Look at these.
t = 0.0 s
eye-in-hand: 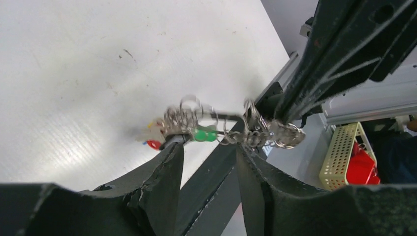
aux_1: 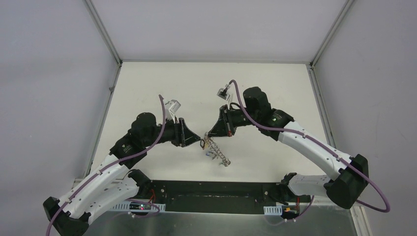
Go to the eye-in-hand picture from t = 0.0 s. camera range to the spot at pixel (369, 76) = 16 centimetres
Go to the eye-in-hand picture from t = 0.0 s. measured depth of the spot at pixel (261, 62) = 60 centimetres
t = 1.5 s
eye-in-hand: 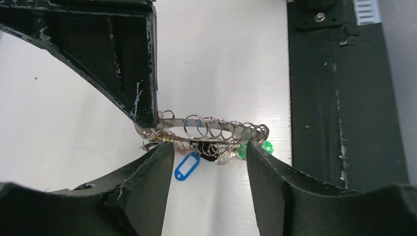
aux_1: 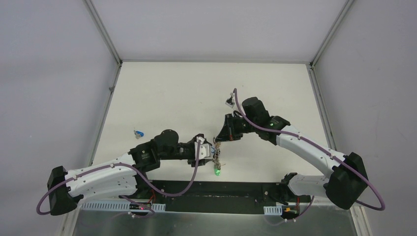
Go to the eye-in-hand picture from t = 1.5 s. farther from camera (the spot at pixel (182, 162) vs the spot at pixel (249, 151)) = the spot at pixel (182, 162)
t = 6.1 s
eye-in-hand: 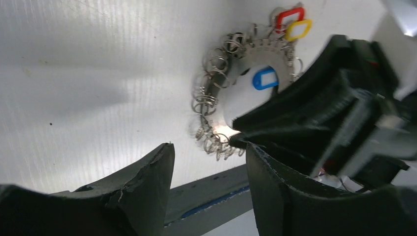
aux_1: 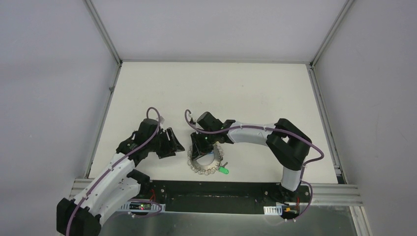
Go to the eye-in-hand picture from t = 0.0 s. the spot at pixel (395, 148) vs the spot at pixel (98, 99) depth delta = 154 centimetres
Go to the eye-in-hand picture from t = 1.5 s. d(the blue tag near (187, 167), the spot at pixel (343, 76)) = 26 centimetres
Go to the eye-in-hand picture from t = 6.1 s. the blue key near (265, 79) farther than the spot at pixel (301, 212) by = 21 centimetres
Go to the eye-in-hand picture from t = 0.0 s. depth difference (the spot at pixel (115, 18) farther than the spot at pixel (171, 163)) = 24 centimetres
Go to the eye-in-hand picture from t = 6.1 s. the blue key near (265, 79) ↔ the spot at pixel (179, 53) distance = 12 centimetres
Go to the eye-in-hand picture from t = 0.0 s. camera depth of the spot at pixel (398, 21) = 13 centimetres
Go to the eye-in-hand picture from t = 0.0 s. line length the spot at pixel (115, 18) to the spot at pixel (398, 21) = 37 centimetres
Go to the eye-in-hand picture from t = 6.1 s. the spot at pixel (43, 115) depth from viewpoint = 15 centimetres
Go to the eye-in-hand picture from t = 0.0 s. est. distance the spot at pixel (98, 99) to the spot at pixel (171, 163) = 25 centimetres
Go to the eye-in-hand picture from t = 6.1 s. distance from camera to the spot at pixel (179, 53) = 19 centimetres
